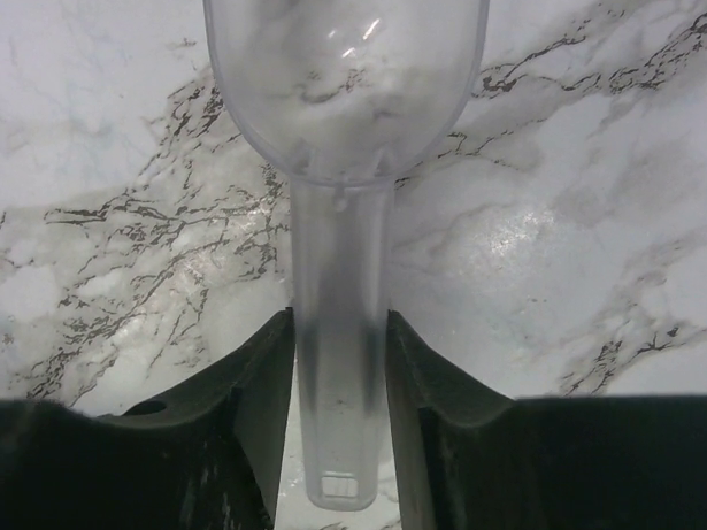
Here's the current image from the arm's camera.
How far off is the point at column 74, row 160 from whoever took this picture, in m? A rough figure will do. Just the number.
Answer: 0.14
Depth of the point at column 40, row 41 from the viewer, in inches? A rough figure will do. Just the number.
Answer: 5
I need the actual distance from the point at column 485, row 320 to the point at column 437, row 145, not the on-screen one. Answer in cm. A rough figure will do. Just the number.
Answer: 6
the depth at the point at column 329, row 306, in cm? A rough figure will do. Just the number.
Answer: 14
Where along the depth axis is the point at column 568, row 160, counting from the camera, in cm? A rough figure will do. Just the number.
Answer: 14
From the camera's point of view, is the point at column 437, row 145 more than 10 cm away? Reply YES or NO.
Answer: YES.
